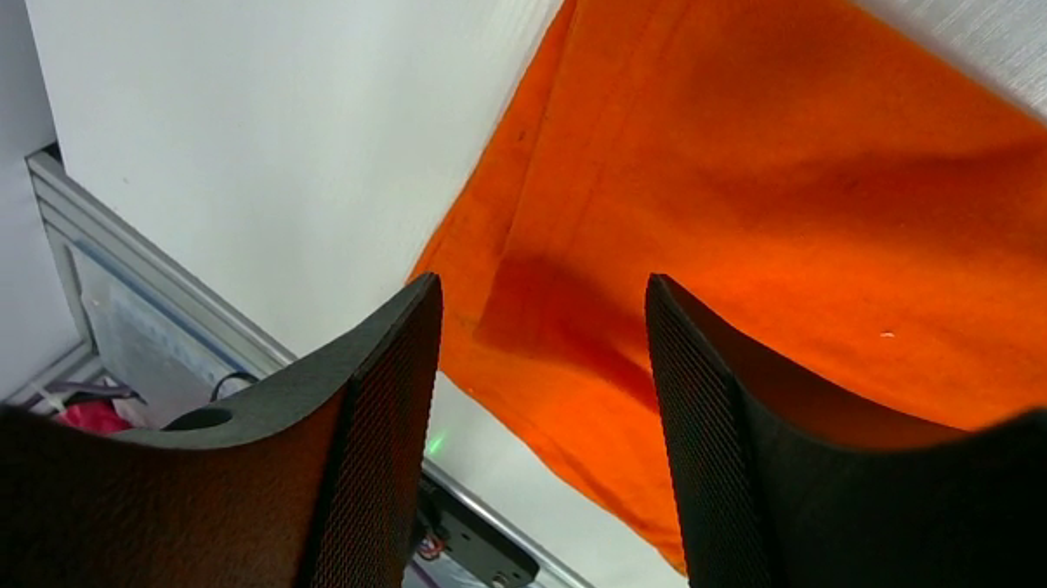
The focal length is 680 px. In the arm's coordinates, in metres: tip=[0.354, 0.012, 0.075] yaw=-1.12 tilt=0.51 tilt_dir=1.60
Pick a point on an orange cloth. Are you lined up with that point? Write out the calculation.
Orange cloth: at (716, 125)
Where the gripper would land: (642, 151)
Error right in the image ≈ 0.019 m
Error up in the image ≈ 0.015 m
Image right, in the arm's axes = (cos(yaw), sin(yaw)) = (cos(-1.12), sin(-1.12)) = (0.436, -0.900)
Image up, in the arm's axes = (-sin(yaw), cos(yaw)) = (0.900, 0.436)
Move = error right × image right + error up × image up = 0.019 × (0.436, -0.900) + 0.015 × (0.900, 0.436) = (0.022, -0.011) m
New position = tip + move = (0.354, 0.012) + (0.022, -0.011) = (0.376, 0.001) m
Distance to move = √(0.022² + (-0.011)²) = 0.025 m
Lined up (within 0.02 m)? 0.025 ≥ 0.02, so no
